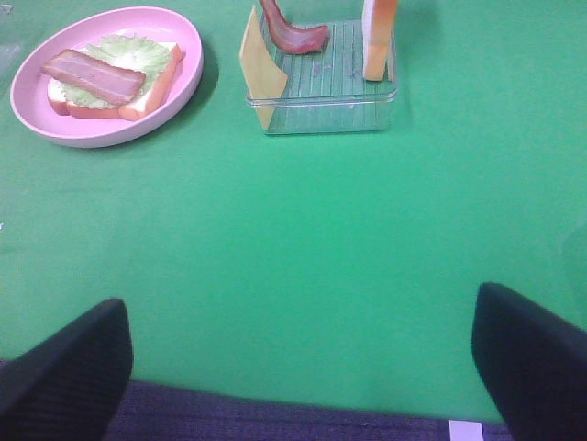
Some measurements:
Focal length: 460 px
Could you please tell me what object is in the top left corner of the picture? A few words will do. A pink plate with food
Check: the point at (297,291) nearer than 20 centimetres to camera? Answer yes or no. no
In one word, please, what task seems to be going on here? Sandwich-making
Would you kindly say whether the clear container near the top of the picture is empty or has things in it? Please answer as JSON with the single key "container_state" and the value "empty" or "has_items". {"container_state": "has_items"}
